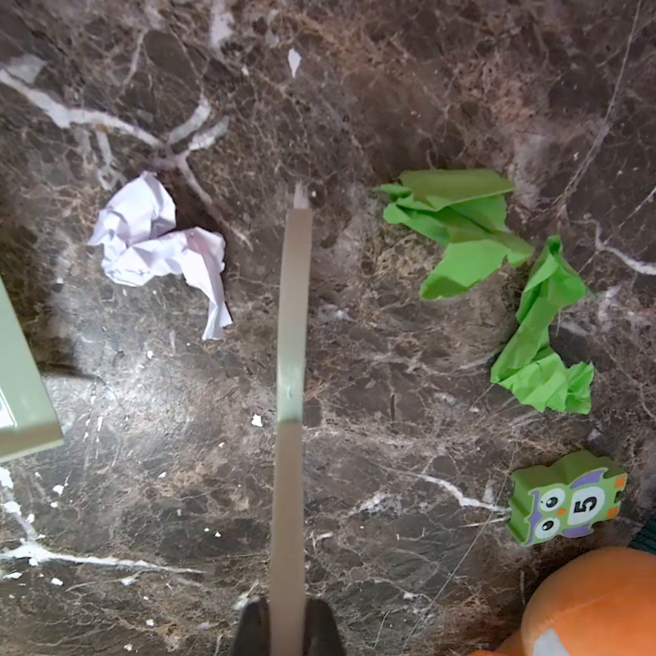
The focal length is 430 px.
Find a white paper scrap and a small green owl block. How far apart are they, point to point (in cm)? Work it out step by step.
White paper scrap: at (146, 249), depth ≈ 18.3 cm
Small green owl block: at (566, 496), depth ≈ 27.7 cm
Offset in the image plane ≈ 26.8 cm
Depth offset = 27.7 − 18.3 = 9.4 cm
Straight-line distance = √(offset in the image plane² + depth offset²) = √(26.8² + 9.4²) = 28.4 cm
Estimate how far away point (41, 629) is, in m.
0.28
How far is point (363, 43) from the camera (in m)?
0.18
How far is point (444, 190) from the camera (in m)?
0.18
